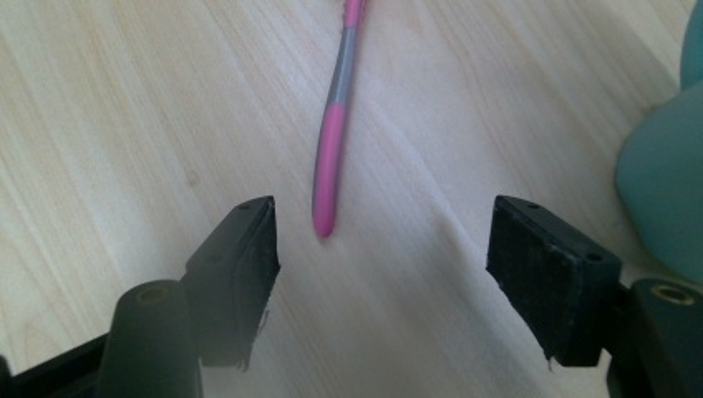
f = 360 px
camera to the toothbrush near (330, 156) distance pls roughly 13.5 cm
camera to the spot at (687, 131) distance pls roughly 10.7 cm
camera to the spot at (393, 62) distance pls roughly 14.6 cm
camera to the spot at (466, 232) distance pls roughly 13.6 cm
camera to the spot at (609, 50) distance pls roughly 14.3 cm
